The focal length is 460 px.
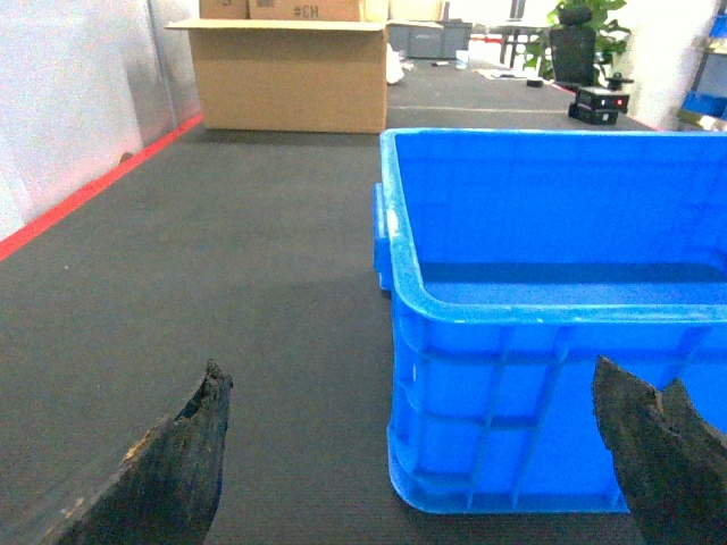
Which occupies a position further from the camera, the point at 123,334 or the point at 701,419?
the point at 123,334

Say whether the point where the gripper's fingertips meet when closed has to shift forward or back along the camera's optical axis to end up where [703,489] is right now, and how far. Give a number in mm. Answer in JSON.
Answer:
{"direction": "back", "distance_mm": 27}

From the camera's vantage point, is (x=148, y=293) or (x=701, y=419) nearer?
(x=701, y=419)

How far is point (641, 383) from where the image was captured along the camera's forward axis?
89 mm

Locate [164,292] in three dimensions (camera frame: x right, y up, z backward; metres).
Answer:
(-0.242, -0.010, -0.526)

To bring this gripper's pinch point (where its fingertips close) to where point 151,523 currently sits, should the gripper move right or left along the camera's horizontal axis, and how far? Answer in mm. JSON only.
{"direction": "left", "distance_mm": 43}

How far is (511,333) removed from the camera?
212 mm

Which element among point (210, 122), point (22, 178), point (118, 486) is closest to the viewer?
point (118, 486)

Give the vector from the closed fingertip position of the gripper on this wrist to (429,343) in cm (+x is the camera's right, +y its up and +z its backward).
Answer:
(1.8, -0.6, -11.8)

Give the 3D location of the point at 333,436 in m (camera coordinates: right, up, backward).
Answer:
(-0.031, -0.118, -0.352)

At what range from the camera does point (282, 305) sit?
1.651 feet

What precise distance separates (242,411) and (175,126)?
101.6cm

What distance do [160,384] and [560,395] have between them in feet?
1.079

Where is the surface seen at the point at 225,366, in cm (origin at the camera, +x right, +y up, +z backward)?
(-13.6, -7.5, -41.8)

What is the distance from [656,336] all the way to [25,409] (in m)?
0.455

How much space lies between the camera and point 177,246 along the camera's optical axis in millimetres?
624

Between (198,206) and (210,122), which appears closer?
(198,206)

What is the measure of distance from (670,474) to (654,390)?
1.5 centimetres

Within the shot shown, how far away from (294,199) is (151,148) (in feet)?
1.538

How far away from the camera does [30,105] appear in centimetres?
71.2

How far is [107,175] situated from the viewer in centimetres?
89.1

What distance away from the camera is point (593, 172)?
49.0 centimetres

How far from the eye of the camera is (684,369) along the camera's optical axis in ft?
0.734

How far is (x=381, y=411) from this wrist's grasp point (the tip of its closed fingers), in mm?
286

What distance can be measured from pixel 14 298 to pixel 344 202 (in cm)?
46.3

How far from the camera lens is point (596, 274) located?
0.537m

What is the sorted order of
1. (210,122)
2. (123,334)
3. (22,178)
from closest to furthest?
(123,334) → (22,178) → (210,122)
